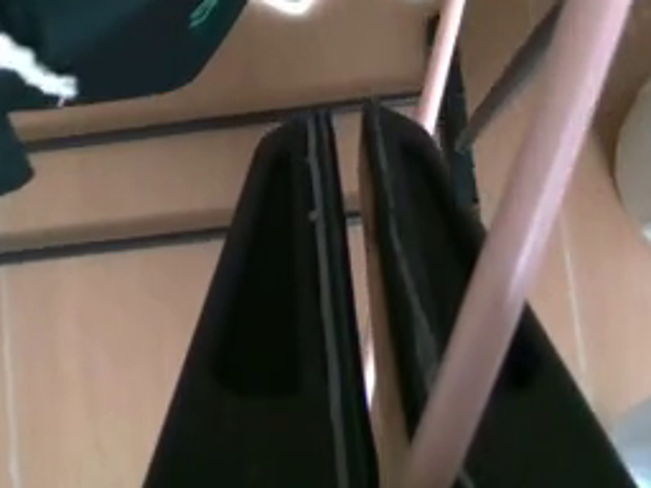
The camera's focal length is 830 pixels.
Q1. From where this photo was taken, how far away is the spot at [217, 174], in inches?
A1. 49.8 inches.

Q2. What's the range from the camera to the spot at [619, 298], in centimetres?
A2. 122.9 centimetres.

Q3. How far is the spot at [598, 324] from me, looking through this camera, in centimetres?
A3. 122.8 centimetres.

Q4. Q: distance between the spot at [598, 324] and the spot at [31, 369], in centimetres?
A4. 83.7 centimetres.

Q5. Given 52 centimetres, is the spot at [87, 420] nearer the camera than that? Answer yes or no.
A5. No.

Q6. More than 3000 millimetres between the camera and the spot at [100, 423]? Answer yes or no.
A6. No.

